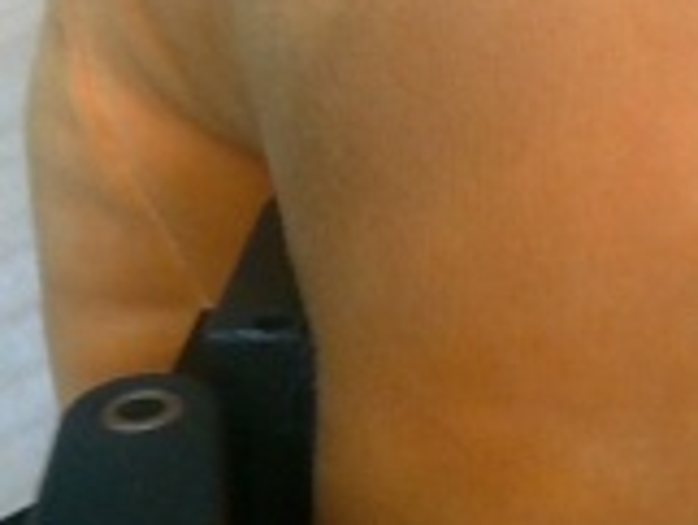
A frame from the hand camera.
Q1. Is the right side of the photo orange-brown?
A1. Yes, the right side is filled by an orange-brown surface.

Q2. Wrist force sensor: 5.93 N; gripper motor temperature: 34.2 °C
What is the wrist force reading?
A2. The wrist force sensor reads 5.93 N.

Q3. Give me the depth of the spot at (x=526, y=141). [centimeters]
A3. Maybe 7.0 cm.

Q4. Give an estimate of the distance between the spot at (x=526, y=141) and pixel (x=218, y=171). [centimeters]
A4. 4.5 cm or so.

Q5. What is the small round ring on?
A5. The dark part at lower left

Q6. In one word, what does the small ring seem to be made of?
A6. Metal

